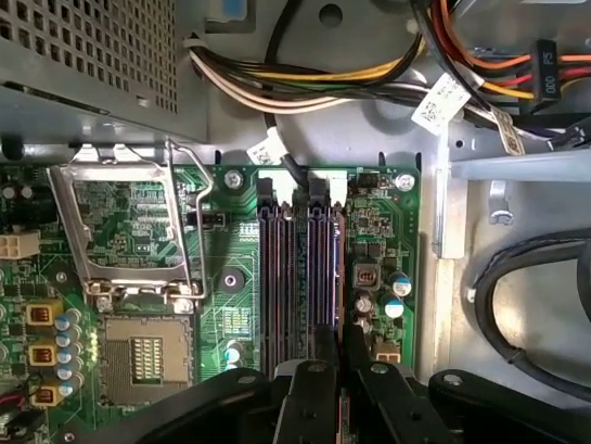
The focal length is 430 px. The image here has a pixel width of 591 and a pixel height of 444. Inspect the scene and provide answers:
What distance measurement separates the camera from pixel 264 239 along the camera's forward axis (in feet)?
0.583

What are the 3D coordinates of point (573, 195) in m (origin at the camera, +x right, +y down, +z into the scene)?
(0.124, -0.012, 0.186)

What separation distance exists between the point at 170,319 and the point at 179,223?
0.050m

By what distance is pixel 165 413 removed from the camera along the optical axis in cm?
9.3

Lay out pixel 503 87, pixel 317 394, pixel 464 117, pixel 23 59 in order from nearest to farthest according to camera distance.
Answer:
pixel 23 59
pixel 317 394
pixel 503 87
pixel 464 117

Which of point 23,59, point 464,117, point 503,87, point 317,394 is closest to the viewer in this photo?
point 23,59

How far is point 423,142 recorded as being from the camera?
0.607 feet

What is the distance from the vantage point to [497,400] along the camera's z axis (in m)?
0.097

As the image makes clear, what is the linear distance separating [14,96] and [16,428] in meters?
0.182

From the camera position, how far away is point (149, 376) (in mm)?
192

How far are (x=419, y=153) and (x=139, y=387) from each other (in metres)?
0.161

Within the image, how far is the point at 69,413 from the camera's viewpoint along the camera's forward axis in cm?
19.6

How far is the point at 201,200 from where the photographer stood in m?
0.164

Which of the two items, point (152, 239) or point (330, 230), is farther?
point (152, 239)

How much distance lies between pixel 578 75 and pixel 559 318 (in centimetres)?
11.1

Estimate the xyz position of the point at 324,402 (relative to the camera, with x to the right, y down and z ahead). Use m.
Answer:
(0.007, 0.041, 0.097)

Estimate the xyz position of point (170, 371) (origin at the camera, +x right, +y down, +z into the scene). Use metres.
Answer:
(-0.055, 0.066, 0.190)

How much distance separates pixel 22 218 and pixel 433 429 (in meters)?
0.180

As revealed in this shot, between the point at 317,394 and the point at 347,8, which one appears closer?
the point at 317,394

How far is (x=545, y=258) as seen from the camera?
0.592 ft

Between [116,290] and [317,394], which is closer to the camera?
[317,394]

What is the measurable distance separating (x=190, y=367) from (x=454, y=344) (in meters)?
0.122

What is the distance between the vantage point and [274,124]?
7.07 inches
